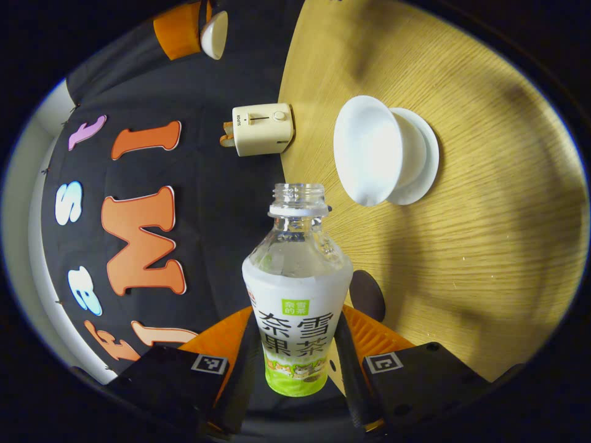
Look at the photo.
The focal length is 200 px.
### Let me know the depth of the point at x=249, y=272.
8.7 centimeters

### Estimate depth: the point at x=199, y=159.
54.8 centimeters

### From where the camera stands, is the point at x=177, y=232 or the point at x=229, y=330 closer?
The point at x=229, y=330

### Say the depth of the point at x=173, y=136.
53.6 centimeters

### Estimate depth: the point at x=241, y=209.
57.6 centimeters

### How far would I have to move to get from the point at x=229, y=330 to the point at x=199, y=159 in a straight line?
60.7 centimeters

